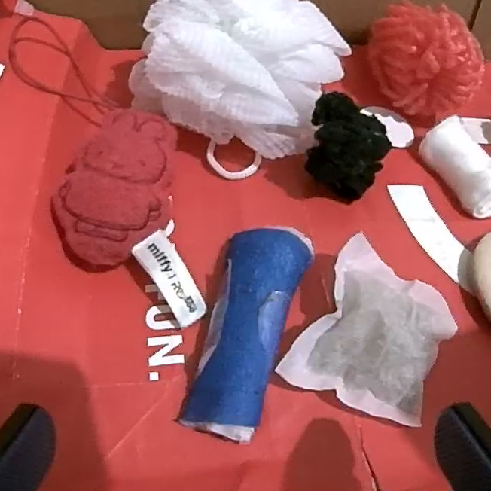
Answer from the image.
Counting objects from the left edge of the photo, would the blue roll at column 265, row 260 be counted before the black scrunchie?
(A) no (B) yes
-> B
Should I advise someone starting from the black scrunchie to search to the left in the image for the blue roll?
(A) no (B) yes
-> B
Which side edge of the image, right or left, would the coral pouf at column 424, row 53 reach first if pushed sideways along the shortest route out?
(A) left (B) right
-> B
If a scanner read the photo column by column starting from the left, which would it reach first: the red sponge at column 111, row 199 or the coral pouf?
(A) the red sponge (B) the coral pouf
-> A
